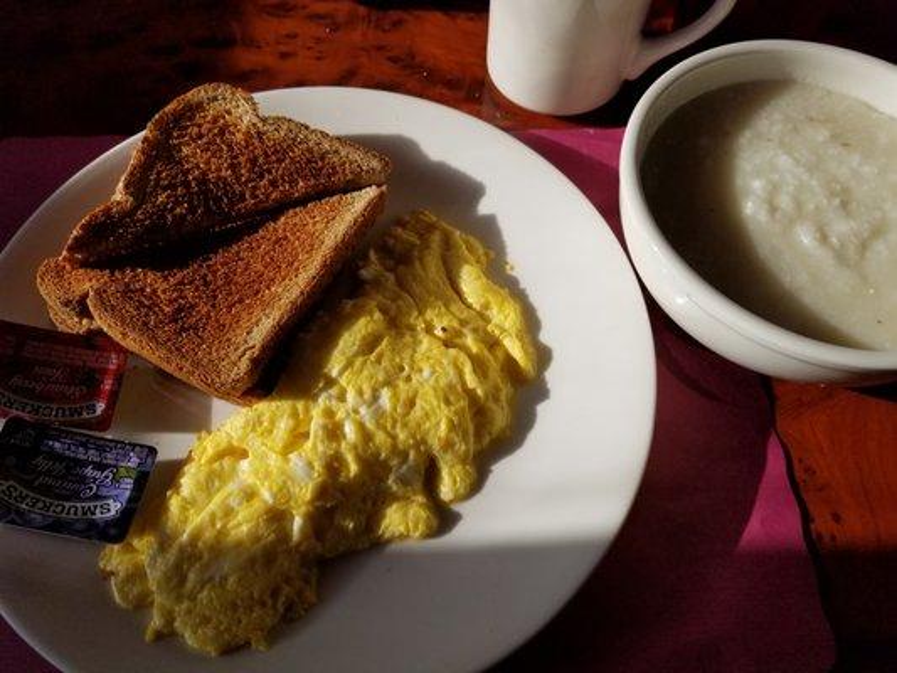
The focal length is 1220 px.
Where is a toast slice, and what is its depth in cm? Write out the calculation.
Location: (217, 295)
Endpoints: (63, 328), (379, 211)
Size in pixels = sqrt((379 - 63)**2 + (328 - 211)**2) = 337 px
Actual size ~ 12.4 cm
Distance from the camera = focal length * actual size / size in pixels = 1220 * 12.4 / 337 = 44.9 cm
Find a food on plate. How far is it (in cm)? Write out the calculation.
Location: (337, 445)
Endpoints: (148, 636), (495, 283)
Size in pixels = sqrt((495 - 148)**2 + (636 - 283)**2) = 495 px
Actual size ~ 17.2 cm
Distance from the camera = focal length * actual size / size in pixels = 1220 * 17.2 / 495 = 42.4 cm
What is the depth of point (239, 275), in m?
0.46
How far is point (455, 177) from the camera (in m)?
0.49
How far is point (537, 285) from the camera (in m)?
0.47
